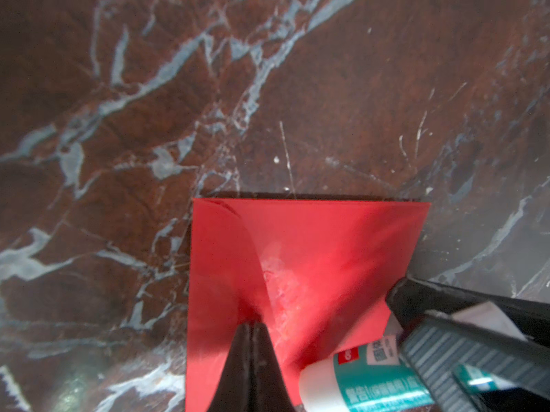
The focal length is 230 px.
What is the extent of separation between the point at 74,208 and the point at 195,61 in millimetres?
51

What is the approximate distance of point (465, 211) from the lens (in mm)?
137

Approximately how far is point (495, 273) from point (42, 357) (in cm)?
25.0

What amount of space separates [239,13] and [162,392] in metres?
0.130

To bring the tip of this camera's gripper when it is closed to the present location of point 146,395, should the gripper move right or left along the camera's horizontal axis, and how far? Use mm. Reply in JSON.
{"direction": "left", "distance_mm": 42}

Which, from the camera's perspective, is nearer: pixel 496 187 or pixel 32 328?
pixel 32 328

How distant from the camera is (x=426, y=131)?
106mm

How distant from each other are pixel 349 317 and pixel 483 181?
98 mm

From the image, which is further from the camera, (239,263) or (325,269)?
(325,269)

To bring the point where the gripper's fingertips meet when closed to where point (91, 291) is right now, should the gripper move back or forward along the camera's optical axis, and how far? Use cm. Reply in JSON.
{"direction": "back", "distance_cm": 2.7}

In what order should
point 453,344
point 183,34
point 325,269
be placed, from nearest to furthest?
point 183,34, point 453,344, point 325,269

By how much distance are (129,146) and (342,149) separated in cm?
7.2

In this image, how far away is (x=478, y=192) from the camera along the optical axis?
136 millimetres

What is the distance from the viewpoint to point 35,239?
0.057 m

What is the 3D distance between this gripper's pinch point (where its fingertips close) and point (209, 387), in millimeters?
31

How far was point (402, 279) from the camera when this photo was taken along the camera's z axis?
111 millimetres

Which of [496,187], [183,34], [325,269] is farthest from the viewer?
[496,187]

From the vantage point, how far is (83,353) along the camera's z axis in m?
0.072

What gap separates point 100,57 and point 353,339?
15.5cm

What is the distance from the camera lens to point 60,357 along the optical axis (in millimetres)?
70

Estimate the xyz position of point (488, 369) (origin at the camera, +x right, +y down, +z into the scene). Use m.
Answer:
(0.065, 0.047, 0.078)

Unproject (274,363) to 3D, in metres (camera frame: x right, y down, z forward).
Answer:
(0.000, 0.046, 0.073)

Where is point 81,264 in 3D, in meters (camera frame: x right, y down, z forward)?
(-0.058, 0.016, 0.064)

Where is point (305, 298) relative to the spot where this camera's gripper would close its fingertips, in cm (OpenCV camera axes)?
(2.3, -1.2, 1.0)

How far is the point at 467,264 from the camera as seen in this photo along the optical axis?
0.157 metres

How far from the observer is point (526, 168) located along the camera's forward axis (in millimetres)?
148

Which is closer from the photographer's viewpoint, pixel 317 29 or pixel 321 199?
pixel 317 29
